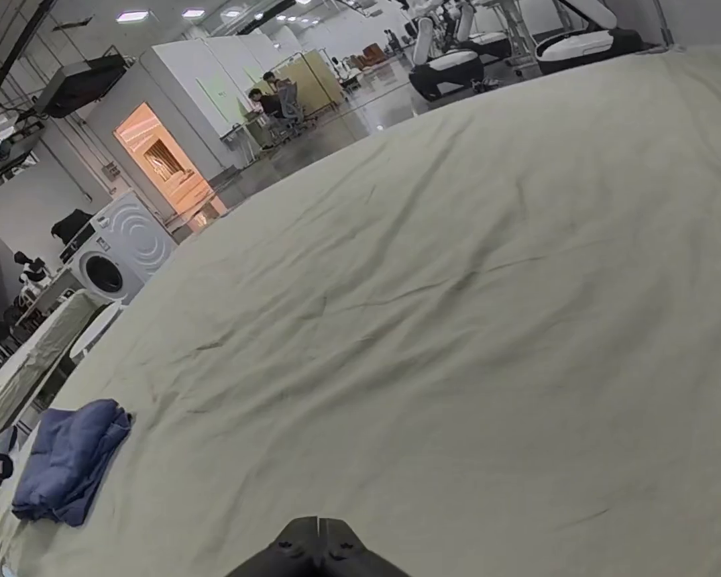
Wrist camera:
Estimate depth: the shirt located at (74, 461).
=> Somewhere near 13.3 inches.
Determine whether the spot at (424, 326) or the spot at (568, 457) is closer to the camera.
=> The spot at (568, 457), it seems.
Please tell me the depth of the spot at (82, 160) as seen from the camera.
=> It's 245.4 inches away.
